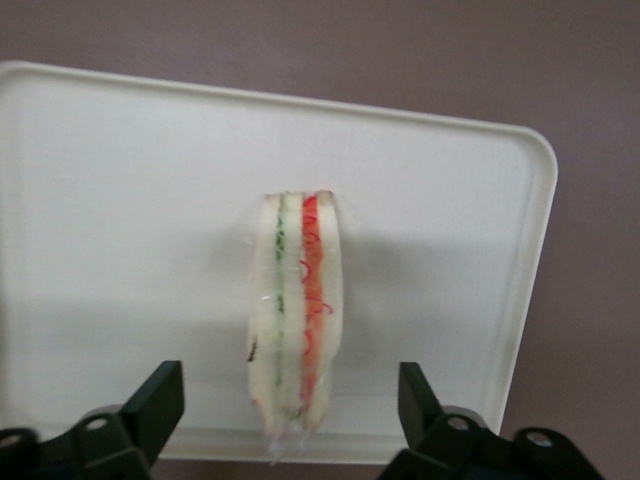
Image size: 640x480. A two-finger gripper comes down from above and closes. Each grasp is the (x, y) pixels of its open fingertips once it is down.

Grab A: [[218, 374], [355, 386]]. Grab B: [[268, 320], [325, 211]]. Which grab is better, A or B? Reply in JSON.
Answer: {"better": "A", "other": "finger_hits_object"}

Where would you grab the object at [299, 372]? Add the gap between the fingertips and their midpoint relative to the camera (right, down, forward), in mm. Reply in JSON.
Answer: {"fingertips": [[233, 319], [354, 320]], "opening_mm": 73, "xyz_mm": [-17, 45, 236]}

